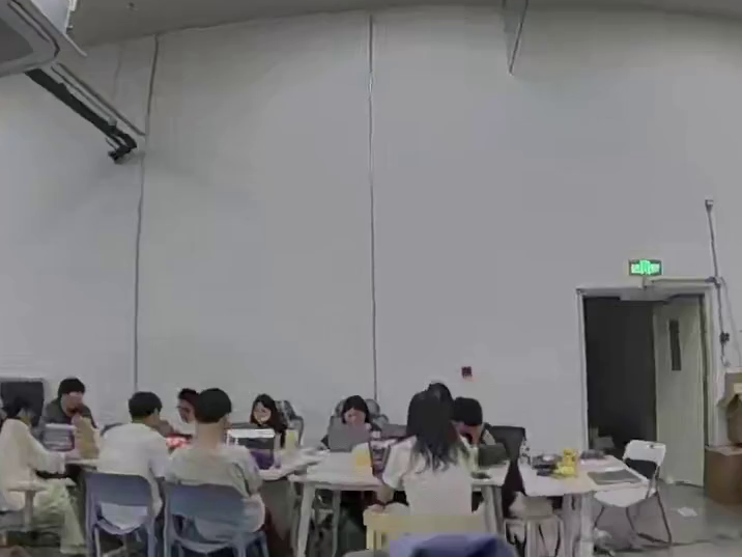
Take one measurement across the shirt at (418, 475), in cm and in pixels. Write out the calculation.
True span ≈ 40.6 cm
Edges: (382, 472), (471, 481)
Apparent span = sqrt((471 - 382)^2 + (481 - 472)^2) = 89 px
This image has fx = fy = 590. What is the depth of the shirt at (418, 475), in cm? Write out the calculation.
Depth = focal length * true span / apparent span = 590 * 40.6 / 89 = 269.1 cm
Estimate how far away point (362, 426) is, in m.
4.318
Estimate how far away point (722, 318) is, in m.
5.751
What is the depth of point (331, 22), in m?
6.305
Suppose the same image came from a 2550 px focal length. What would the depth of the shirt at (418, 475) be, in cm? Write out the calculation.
Depth = focal length * true span / apparent span = 2550 * 40.6 / 89 = 1163.3 cm
